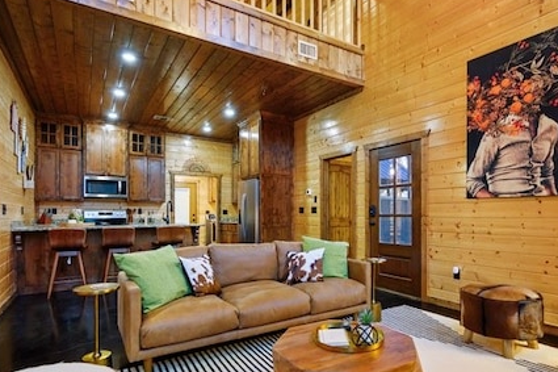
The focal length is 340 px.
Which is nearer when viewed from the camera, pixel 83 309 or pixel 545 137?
pixel 545 137

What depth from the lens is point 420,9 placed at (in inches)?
172

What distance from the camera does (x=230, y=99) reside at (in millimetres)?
5882

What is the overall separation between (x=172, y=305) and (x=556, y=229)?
3.36 metres

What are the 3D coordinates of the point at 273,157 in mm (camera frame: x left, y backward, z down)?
(59, -6591, -514)

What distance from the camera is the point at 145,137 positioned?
7863 mm

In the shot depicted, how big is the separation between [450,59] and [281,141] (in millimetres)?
3447

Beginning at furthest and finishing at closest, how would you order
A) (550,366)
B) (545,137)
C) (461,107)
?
(461,107) > (545,137) > (550,366)

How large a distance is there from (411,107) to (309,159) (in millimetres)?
2364

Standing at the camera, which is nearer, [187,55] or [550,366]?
[550,366]

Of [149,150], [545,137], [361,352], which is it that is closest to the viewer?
[361,352]

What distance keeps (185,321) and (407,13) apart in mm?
4500

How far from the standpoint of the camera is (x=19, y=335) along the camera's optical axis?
3185 mm

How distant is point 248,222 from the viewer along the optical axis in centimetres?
676

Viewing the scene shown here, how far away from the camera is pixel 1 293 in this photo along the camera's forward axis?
4.06m

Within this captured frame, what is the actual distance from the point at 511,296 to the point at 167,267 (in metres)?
2.74

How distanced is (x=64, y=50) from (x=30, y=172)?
2907 mm

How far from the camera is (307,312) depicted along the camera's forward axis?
2898 mm

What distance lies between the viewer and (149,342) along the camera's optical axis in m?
2.31

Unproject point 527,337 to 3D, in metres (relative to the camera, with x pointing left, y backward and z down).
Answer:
(-1.91, -2.31, 1.16)

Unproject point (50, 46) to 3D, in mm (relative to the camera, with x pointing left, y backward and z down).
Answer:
(2501, -4293, -1511)

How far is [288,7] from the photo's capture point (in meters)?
8.04

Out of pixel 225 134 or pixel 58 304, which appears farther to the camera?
pixel 225 134
